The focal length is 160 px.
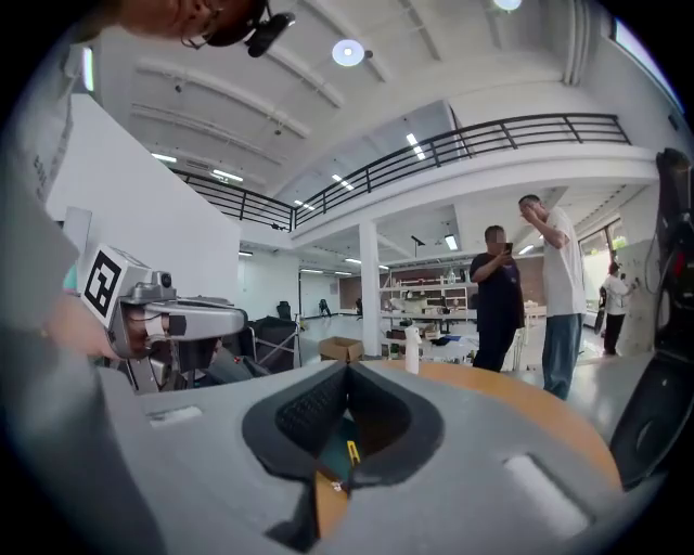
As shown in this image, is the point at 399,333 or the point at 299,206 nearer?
the point at 399,333

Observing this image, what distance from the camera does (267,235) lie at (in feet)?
12.174

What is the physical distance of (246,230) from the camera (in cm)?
335.2

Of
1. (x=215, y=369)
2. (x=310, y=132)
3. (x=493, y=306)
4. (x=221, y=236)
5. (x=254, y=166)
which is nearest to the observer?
(x=215, y=369)

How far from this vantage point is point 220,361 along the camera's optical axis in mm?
575

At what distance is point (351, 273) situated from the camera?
5516 mm

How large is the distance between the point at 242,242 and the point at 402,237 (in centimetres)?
397.4

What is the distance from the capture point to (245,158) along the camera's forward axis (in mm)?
4200

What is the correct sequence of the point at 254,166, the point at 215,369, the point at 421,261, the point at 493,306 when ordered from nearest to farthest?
the point at 215,369
the point at 493,306
the point at 421,261
the point at 254,166

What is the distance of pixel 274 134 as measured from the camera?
12.007 feet

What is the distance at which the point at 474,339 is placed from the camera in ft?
6.593

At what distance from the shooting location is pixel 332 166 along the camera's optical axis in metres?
4.974

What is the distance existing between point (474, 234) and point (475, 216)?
3.402 ft

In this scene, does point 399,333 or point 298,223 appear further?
point 298,223

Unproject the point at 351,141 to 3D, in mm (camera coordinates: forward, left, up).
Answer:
(3341, -90, 3330)

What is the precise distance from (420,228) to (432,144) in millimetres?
1782

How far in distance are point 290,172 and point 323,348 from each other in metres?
5.120

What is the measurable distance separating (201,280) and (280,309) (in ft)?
11.222

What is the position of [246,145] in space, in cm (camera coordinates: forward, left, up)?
(365.3, 303.7, 394.2)

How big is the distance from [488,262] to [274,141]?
5934mm

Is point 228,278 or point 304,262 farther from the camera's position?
point 304,262

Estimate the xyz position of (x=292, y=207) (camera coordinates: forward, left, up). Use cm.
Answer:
(425.8, 156.6, 195.4)

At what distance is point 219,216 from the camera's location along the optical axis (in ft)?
5.498
